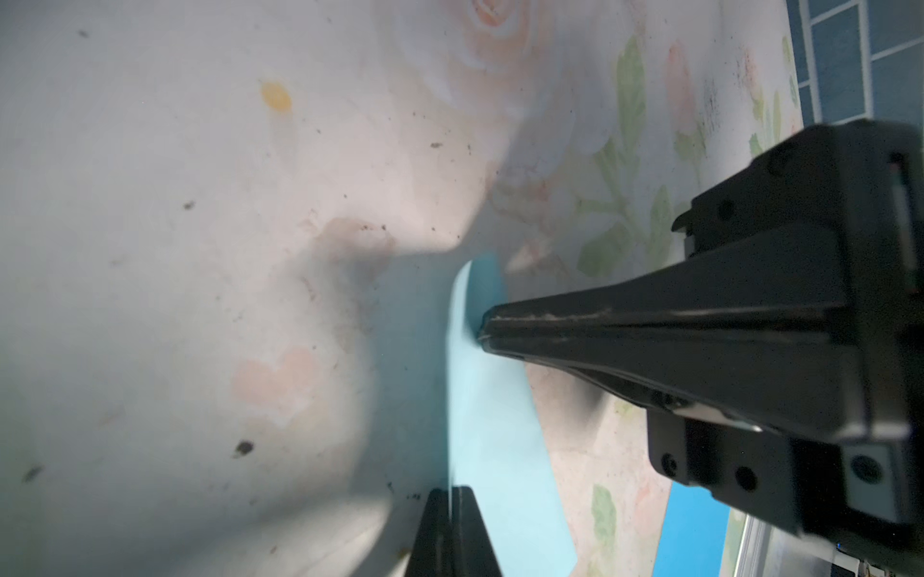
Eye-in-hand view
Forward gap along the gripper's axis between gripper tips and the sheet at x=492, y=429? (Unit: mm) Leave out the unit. 17
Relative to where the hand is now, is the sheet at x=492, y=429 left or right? right
